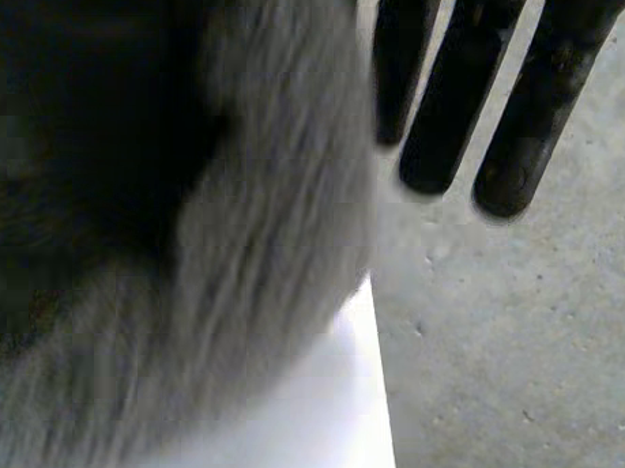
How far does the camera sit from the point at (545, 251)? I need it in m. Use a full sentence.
From where the picture was taken, the point at (545, 251) is about 0.522m away.

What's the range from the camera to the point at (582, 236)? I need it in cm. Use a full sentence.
The point at (582, 236) appears at a camera distance of 51.5cm.

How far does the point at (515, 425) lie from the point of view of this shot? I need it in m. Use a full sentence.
The range from the camera to the point at (515, 425) is 0.600m.

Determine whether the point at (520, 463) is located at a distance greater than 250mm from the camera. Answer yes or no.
yes

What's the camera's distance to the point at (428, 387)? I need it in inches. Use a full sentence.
The point at (428, 387) is at a depth of 23.0in.

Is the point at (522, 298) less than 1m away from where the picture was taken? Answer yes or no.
yes

